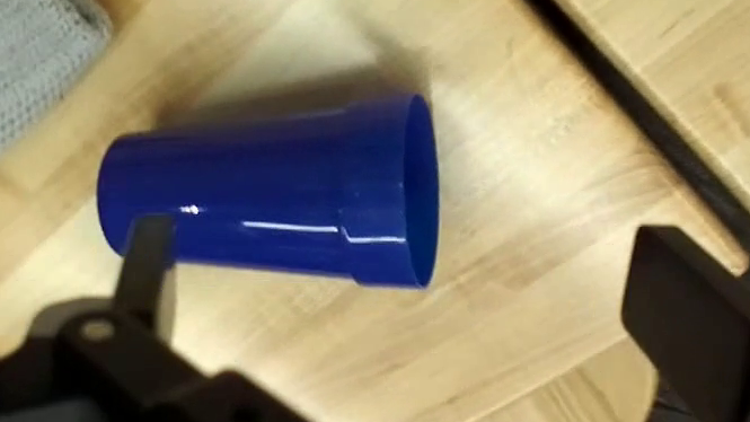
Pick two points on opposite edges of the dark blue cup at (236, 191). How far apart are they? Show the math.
Actual span ~ 16.6 cm
Edges: (97, 191), (438, 191)
Apparent span = 438 - 97 = 341 px
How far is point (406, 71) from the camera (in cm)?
39.8
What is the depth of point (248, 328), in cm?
47.1
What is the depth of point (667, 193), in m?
0.381
